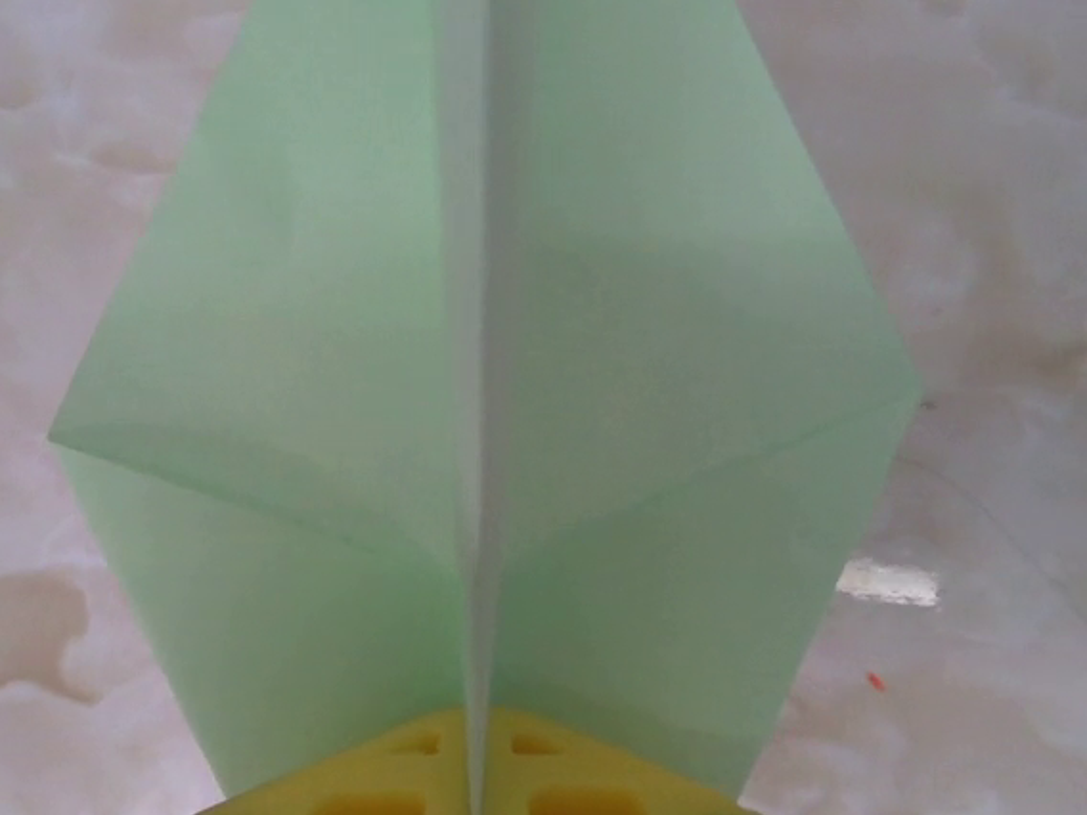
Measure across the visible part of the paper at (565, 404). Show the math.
True span ≈ 17.0 cm
Edges: (64, 404), (913, 404)
Apparent span = 913 - 64 = 849 px
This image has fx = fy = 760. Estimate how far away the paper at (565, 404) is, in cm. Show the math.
Distance from the camera = focal length × true span / apparent span = 760 × 17.0 / 849 = 15.2 cm
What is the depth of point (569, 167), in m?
0.14
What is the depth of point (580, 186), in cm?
14.3
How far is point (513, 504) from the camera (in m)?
0.15
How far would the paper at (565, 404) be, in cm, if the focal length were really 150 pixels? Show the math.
Distance from the camera = focal length × true span / apparent span = 150 × 17.0 / 849 = 3.0 cm
